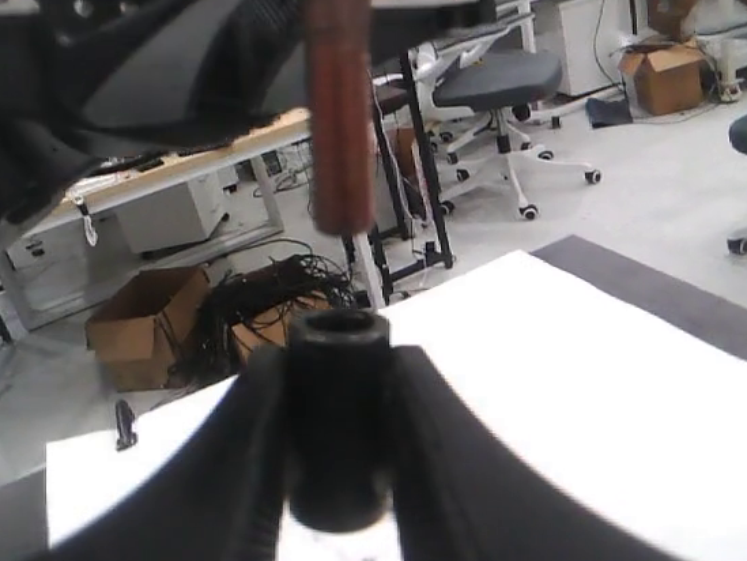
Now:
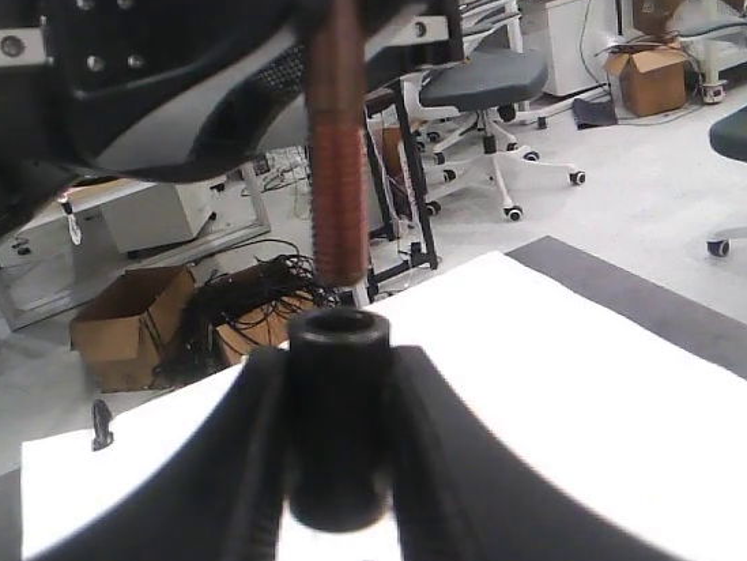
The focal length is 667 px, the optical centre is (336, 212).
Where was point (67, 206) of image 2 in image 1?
[83, 207]
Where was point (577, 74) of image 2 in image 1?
[591, 73]
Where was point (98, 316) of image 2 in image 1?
[114, 316]
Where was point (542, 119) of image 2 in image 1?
[556, 118]
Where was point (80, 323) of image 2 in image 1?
[96, 323]
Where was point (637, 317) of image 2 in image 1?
[668, 316]
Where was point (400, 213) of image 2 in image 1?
[414, 212]
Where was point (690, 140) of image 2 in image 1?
[707, 139]
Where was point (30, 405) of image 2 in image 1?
[46, 405]
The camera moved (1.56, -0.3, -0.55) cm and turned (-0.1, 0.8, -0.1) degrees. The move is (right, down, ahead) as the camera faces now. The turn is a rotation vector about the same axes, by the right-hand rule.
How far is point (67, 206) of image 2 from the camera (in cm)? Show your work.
In image 1: (83, 207)
Lens distortion: small
Without the rotation = (83, 207) rotated by (0.1, -0.8, 0.1) degrees = (72, 205)
Disparity in x = 72 - 67 = 5 px, too small to triangulate
Estimated depth ≈ 163.0 cm
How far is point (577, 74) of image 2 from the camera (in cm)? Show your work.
In image 1: (591, 73)
Lens distortion: small
Without the rotation = (591, 73) rotated by (0.1, -0.8, 0.1) degrees = (581, 73)
Disparity in x = 581 - 577 = 4 px, too small to triangulate
Estimated depth ≈ 340.7 cm
